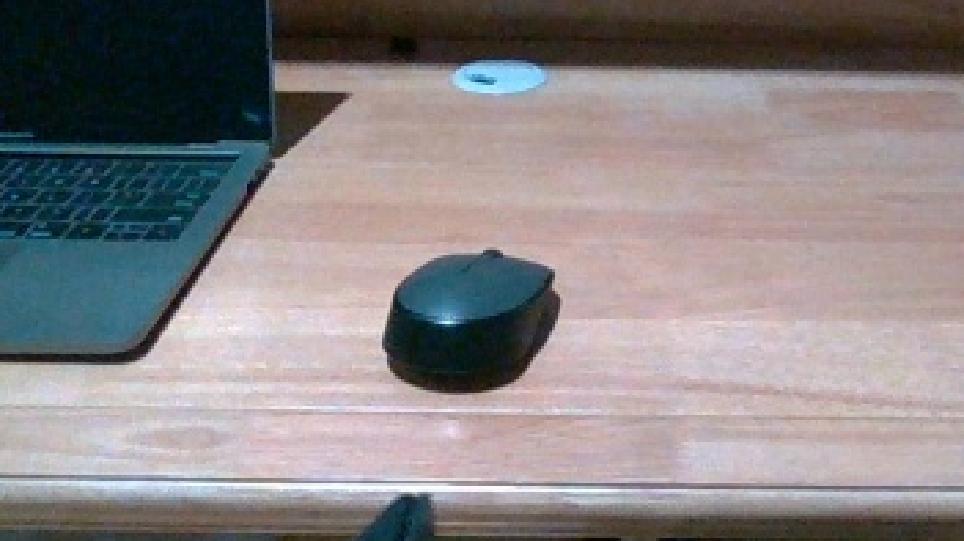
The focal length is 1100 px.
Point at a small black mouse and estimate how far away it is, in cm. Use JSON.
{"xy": [473, 317], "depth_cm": 42.6}
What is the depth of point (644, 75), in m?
0.760
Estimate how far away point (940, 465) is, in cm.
40.0
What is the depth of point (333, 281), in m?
0.510
